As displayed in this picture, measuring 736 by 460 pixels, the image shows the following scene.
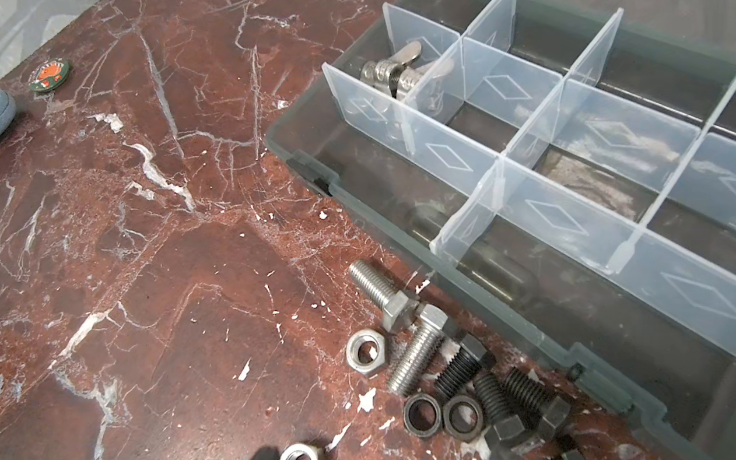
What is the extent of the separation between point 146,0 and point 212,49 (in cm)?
16.6

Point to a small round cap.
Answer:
[49,75]

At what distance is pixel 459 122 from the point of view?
0.300 m

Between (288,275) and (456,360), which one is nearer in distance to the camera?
(456,360)

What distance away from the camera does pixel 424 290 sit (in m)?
0.250

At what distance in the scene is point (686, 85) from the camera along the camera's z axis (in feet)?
0.804

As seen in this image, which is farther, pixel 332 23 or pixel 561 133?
pixel 332 23

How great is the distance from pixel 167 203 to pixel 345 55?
0.188 meters

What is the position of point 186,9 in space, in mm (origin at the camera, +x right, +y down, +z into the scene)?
(-211, -240, 473)

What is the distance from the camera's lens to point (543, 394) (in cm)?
19.3

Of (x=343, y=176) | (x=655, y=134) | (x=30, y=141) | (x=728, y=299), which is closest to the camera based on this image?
(x=728, y=299)

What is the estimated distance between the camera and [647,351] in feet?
0.668

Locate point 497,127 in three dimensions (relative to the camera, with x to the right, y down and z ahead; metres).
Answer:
(0.096, -0.070, 0.289)

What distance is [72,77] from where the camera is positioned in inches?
18.36

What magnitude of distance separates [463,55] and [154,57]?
0.353 m

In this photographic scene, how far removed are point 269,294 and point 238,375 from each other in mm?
53

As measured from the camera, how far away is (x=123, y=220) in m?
0.342

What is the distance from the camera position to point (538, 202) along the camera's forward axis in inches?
8.47
